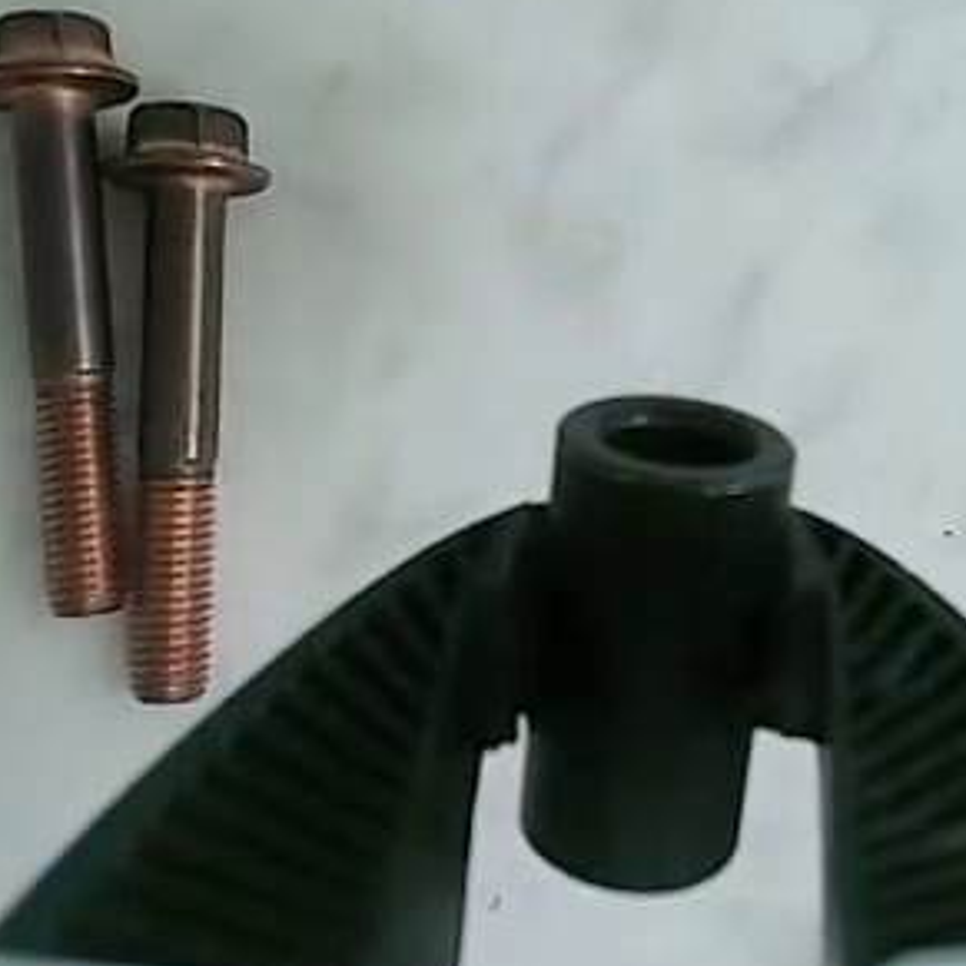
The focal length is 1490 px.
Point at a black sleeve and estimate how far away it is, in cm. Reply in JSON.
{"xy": [665, 492], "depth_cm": 11.8}
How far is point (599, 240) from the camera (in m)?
0.223
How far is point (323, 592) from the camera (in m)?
0.202
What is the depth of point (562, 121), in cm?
22.6
